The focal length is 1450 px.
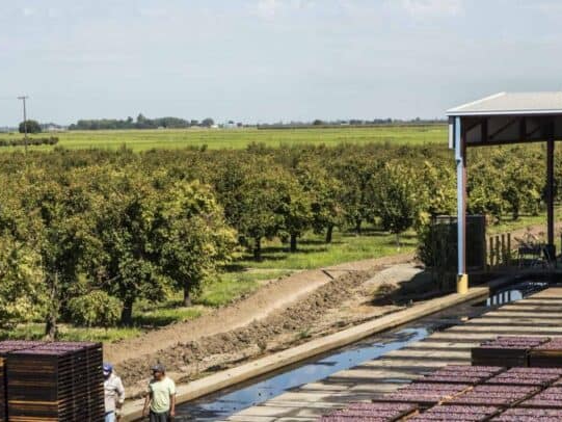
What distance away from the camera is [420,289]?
141ft

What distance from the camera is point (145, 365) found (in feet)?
97.9

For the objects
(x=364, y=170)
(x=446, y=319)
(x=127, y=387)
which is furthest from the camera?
(x=364, y=170)

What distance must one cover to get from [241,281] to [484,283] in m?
11.1

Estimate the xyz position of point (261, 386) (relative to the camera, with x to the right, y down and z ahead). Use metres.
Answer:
(-0.37, 3.28, 27.19)

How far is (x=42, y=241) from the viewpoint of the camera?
35.8m

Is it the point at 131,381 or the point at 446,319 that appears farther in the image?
the point at 446,319

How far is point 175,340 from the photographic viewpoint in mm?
34401

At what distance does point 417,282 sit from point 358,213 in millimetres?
24182

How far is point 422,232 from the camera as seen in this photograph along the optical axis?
144ft

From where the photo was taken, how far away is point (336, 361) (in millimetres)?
30022

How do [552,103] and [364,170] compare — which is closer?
[552,103]

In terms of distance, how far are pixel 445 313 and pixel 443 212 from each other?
26.2 meters

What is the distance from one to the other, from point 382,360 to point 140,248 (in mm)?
11353

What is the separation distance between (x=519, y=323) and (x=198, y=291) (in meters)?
10.4

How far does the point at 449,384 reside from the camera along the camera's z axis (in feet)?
59.9

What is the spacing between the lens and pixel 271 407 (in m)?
23.5

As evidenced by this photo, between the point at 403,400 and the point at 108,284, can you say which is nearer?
the point at 403,400

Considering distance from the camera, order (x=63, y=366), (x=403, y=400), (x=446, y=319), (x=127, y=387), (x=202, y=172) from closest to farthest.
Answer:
(x=403, y=400)
(x=63, y=366)
(x=127, y=387)
(x=446, y=319)
(x=202, y=172)

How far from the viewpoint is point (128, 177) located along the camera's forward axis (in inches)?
1942

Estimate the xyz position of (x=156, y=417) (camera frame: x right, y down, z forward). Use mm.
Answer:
(-1754, 2901, 20381)

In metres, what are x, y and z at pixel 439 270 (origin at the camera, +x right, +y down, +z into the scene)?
(4.54, 1.71, 41.48)

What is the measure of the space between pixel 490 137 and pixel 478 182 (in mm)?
34407
